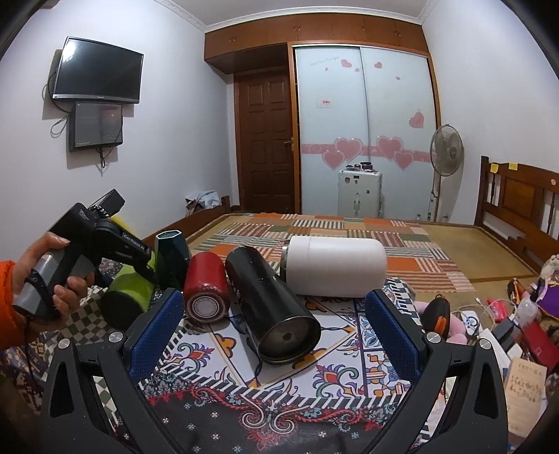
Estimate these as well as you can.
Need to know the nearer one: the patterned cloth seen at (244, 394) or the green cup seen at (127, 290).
The patterned cloth.

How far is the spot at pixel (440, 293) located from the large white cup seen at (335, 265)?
54 cm.

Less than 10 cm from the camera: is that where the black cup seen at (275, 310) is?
No.

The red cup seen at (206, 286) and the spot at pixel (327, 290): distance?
15 cm.

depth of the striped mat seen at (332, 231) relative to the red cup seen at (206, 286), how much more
86 cm.

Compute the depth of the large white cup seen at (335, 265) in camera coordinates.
25 cm.

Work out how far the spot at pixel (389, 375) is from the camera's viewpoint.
15 cm.

